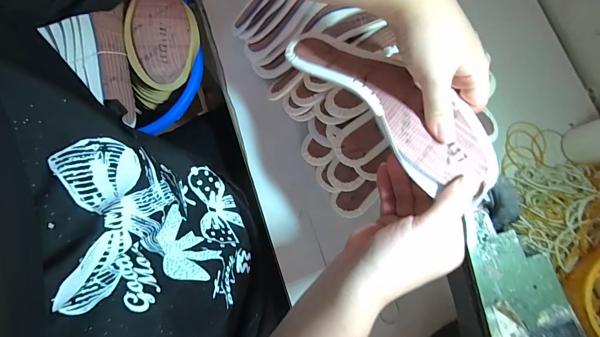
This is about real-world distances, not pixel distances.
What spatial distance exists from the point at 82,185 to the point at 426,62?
254 millimetres

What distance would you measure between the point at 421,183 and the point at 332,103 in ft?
0.562

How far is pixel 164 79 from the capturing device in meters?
0.470

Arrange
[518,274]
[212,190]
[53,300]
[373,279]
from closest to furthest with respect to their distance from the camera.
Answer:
1. [53,300]
2. [373,279]
3. [518,274]
4. [212,190]

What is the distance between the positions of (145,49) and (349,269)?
1.355ft

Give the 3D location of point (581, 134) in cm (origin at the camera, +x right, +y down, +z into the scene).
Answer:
(38.8, -4.7, 42.9)

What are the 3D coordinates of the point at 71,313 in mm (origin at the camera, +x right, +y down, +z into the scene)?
(-134, 85, 183)

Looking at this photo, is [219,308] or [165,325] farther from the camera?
[219,308]

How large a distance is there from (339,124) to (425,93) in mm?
176

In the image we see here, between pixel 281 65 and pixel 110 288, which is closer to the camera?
pixel 110 288

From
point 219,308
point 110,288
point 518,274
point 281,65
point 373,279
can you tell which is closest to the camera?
point 110,288

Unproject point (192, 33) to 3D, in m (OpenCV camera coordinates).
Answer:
(-0.166, -0.208, 0.481)

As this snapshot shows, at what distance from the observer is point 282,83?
18.19 inches

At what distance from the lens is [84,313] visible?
0.186 meters

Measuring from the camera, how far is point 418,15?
221 mm

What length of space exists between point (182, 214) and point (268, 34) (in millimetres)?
298

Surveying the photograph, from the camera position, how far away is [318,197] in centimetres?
45.1

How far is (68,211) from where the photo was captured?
19.1 cm

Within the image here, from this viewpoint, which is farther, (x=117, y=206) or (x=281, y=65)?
(x=281, y=65)

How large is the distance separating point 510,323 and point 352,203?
22.8 centimetres

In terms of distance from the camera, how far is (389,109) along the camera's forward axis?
274 mm

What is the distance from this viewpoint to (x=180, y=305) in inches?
8.99

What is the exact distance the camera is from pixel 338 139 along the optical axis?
0.410 metres
